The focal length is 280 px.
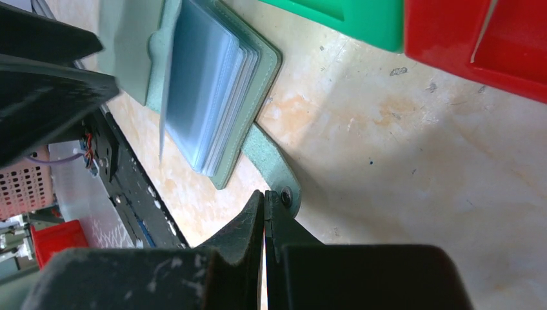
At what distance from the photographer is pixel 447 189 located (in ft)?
0.318

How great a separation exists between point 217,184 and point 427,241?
133 mm

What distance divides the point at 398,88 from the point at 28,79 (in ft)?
0.580

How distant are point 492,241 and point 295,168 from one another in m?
0.084

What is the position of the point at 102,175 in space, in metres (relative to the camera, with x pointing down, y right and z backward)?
(0.025, -0.236, -0.382)

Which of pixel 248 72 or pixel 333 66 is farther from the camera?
pixel 248 72

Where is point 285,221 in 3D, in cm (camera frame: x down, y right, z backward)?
(2.3, 0.4, -9.8)

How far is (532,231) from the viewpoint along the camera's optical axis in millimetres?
83

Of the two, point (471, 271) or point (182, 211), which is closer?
point (471, 271)

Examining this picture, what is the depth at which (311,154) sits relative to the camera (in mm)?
135

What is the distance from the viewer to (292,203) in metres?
0.144

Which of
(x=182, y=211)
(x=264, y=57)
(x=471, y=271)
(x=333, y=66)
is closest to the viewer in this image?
(x=471, y=271)

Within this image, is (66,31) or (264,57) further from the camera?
(66,31)

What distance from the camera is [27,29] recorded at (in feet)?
0.588

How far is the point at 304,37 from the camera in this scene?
0.409ft

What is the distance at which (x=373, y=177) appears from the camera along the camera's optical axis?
11.6 cm

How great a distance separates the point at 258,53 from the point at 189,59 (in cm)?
5.1

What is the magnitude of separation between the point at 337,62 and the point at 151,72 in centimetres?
15.5

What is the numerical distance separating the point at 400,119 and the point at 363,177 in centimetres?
2.9

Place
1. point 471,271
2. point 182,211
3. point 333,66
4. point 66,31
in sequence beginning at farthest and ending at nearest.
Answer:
point 182,211 > point 66,31 > point 333,66 > point 471,271

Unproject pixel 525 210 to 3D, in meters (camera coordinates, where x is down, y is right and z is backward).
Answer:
(0.016, 0.076, -0.083)

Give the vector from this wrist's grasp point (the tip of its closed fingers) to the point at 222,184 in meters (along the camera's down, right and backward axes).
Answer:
(-0.002, -0.030, -0.040)

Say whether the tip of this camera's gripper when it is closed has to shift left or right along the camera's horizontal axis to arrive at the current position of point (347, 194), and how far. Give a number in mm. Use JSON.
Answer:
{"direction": "right", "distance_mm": 37}

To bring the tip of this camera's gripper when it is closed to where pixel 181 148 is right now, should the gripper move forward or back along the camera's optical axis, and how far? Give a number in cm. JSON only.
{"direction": "forward", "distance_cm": 4.8}

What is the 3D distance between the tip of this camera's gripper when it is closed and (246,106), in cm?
5.0

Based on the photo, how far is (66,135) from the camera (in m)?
0.356

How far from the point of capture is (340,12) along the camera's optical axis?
7.5cm
